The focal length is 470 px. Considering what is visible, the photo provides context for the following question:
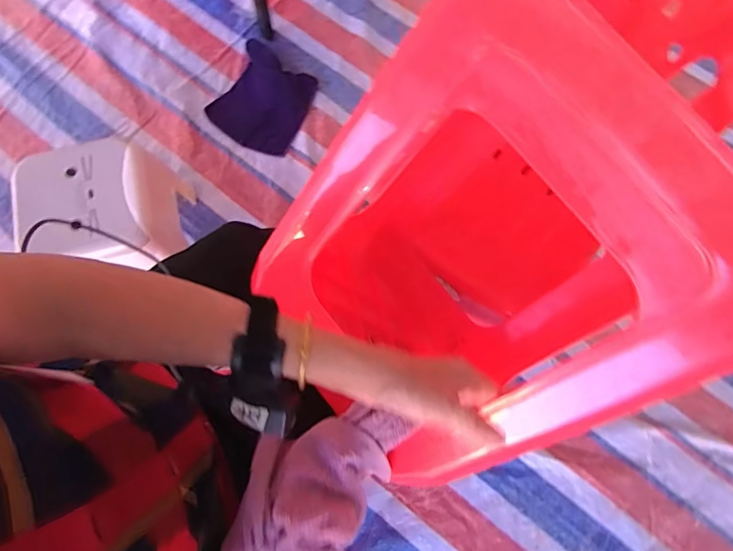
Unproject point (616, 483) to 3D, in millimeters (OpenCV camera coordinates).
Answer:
(505, 421, 950)

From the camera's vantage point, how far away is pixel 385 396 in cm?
33.9

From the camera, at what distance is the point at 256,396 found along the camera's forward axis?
35.1 cm

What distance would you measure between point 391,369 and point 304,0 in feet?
4.344

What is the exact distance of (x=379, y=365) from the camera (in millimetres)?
337

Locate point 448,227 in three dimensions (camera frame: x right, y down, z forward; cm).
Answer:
(11.9, -7.0, 68.4)

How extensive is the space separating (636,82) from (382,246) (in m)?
0.440

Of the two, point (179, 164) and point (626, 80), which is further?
point (179, 164)

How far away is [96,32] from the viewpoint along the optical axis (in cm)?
125.7

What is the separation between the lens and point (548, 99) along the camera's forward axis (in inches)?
12.03

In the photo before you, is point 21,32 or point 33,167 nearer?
point 33,167

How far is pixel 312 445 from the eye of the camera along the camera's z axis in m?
0.392

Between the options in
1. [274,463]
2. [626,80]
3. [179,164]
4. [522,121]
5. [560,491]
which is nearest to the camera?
[626,80]

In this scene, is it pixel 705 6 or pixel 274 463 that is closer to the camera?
pixel 274 463

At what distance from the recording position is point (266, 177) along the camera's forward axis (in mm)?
1170

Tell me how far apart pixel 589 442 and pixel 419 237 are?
2.078ft

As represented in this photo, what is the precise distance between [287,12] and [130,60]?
443 mm

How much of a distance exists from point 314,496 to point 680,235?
318mm

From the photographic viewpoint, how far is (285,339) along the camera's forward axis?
329 mm

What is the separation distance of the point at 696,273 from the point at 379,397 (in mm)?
221

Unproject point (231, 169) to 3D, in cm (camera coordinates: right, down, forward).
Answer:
(-33.5, -26.3, 116.6)

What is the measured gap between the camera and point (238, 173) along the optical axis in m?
1.168

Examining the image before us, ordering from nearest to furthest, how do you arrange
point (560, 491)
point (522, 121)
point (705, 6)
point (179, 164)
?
point (522, 121) → point (705, 6) → point (560, 491) → point (179, 164)
